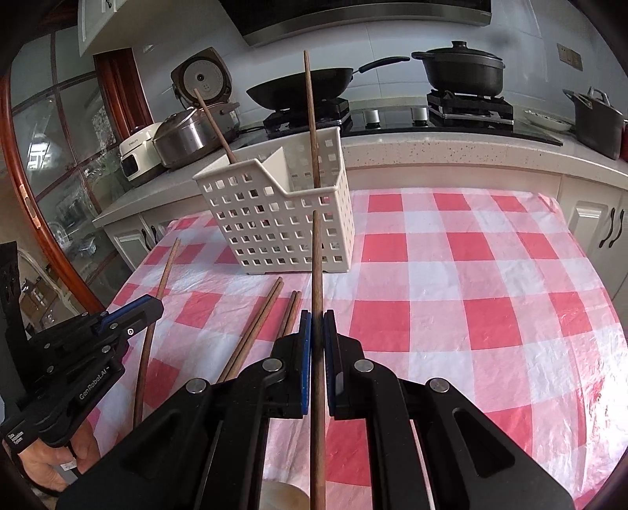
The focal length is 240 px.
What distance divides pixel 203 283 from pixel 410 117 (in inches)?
22.58

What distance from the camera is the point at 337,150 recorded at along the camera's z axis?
25.6 centimetres

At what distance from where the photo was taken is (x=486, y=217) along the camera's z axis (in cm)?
29.5

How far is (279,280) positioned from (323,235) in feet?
0.269

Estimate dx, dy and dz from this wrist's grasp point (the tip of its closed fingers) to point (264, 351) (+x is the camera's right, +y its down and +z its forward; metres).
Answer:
(-0.051, 0.053, 0.092)

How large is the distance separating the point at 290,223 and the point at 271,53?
92.3 centimetres

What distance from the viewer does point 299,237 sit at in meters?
0.256

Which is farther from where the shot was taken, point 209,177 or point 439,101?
point 439,101

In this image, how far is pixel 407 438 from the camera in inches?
1.75

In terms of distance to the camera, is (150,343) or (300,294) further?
(300,294)

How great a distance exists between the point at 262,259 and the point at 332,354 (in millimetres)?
221

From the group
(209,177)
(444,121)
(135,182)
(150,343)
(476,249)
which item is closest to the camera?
(150,343)

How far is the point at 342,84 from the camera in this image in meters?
0.511

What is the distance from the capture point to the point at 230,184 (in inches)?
8.88

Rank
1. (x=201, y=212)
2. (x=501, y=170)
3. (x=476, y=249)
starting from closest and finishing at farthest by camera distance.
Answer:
(x=476, y=249), (x=501, y=170), (x=201, y=212)

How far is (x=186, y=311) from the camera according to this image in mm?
290

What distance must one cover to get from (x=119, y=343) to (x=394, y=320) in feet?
0.746

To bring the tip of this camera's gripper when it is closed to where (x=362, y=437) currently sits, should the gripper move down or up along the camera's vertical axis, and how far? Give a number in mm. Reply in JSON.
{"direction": "down", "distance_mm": 95}

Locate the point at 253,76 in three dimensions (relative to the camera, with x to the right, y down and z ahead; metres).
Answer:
(-0.259, -0.769, 0.780)

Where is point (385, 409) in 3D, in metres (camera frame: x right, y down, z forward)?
(0.019, 0.041, 0.055)

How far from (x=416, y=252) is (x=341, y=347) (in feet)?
0.738

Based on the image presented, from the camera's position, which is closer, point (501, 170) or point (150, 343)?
point (150, 343)

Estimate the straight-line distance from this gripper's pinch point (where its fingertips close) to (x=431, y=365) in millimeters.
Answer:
116

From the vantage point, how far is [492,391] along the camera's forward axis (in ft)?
0.438

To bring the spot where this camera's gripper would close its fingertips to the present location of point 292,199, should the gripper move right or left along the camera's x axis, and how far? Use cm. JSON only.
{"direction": "left", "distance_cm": 2.3}

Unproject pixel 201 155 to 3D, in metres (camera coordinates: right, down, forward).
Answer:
(-0.387, -0.352, 0.703)

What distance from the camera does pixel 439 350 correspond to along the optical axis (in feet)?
0.586
